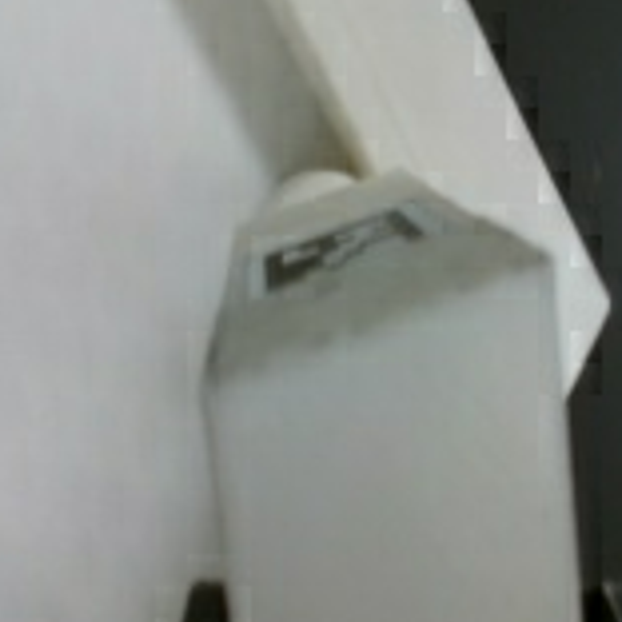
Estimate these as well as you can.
**Give me the depth of the point at (177,344).**
Roughly 0.149 m.

**Give me the depth of the point at (29,516).**
Roughly 0.147 m.

**Give me the depth of the point at (225,177).**
Roughly 0.147 m.

**Give me the depth of the point at (25,37).**
Roughly 0.140 m.

**Give me the depth of the point at (97,301).**
Roughly 0.145 m.

**Give me the depth of the point at (460,85).**
Roughly 0.126 m.

